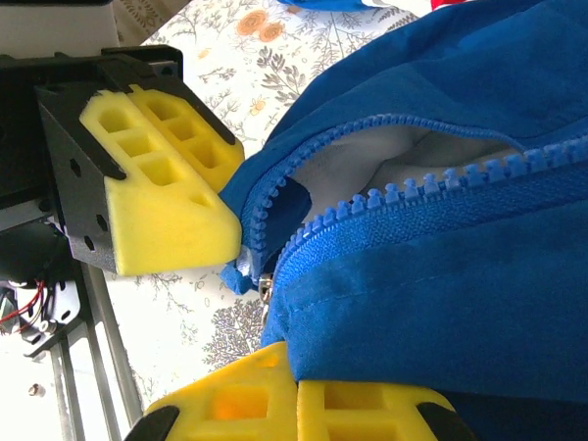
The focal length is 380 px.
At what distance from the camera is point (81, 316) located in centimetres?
33.1

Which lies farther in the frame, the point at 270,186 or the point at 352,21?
the point at 352,21

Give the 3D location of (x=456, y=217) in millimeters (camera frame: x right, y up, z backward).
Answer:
(28, 1, -66)

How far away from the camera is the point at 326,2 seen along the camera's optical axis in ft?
1.166

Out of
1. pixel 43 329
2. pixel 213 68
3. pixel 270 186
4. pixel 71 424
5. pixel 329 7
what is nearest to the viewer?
pixel 270 186

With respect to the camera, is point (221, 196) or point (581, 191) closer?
point (581, 191)

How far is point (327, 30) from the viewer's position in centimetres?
37.2

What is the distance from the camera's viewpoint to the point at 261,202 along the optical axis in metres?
0.106

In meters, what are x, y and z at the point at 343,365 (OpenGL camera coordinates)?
(0.009, -0.025, -0.067)

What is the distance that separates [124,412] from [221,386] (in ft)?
0.844

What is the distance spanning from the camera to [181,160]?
11.6 centimetres

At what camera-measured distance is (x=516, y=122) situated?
0.610ft

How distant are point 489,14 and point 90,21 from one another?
0.213 m

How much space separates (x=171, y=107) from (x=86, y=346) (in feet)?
0.892

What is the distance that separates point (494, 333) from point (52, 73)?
14.3 cm

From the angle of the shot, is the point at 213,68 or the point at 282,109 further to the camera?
the point at 213,68

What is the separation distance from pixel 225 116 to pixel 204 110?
0.821ft

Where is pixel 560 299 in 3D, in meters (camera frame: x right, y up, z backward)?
(0.044, -0.013, -0.063)

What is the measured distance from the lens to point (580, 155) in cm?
6.2

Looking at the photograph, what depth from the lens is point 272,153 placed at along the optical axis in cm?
10.7

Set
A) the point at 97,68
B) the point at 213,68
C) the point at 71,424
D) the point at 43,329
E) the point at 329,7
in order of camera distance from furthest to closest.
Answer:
the point at 213,68, the point at 329,7, the point at 43,329, the point at 71,424, the point at 97,68

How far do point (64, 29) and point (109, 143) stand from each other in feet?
0.193

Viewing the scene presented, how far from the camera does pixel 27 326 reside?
0.345 meters
